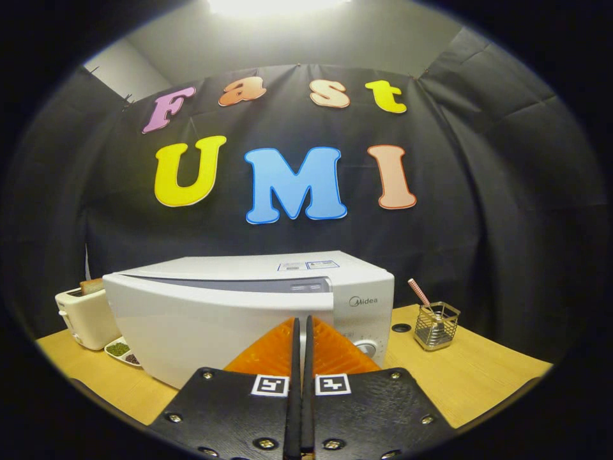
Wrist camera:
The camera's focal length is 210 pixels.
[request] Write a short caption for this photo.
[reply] Robot gripper facing a microwave
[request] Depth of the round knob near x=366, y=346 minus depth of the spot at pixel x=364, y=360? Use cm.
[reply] Roughly 11.8 cm farther from the camera.
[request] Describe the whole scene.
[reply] A gripper with orange fingers and black-and-white markers points at a white Midea microwave on a light wooden surface. A cream toaster with bread and a small dish sit to the left, and a metal wire basket holding a pink-handled utensil stands to the right. Behind them, a black curtain displays colourful letters spelling "Fast UMI".
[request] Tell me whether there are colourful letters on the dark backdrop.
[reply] Yes, colourful letters are fixed to the dark backdrop.
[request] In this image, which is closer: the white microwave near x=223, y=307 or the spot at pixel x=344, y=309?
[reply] That's the white microwave near x=223, y=307.
